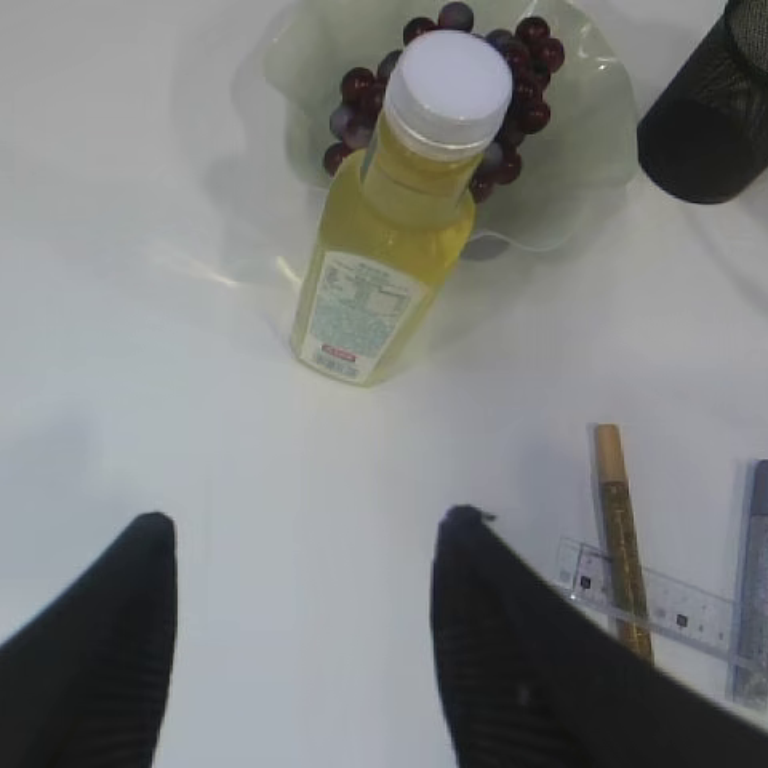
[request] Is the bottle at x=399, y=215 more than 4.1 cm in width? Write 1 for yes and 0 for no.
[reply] 1
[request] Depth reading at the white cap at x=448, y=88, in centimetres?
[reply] 25.8 cm.
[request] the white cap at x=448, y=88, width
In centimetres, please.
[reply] 4.0 cm.
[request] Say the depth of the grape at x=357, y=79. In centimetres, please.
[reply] 41.1 cm.
